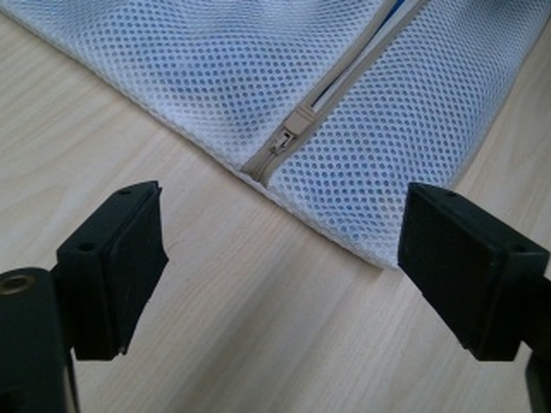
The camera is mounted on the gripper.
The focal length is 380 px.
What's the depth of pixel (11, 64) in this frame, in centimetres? 19.4 centimetres
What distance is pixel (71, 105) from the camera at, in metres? 0.189 metres
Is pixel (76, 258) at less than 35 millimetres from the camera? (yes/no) No
